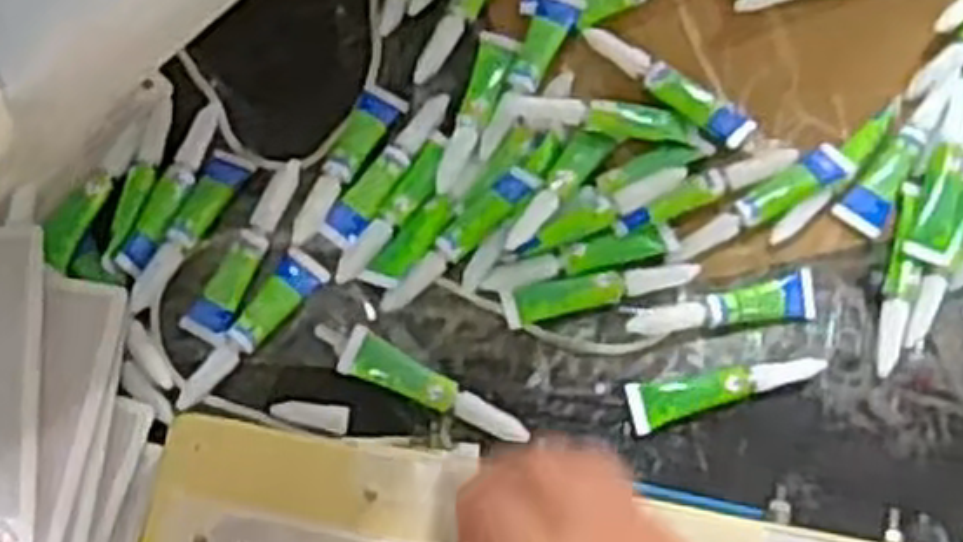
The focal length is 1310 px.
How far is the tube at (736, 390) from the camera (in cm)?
54.1
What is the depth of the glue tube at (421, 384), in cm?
53.5
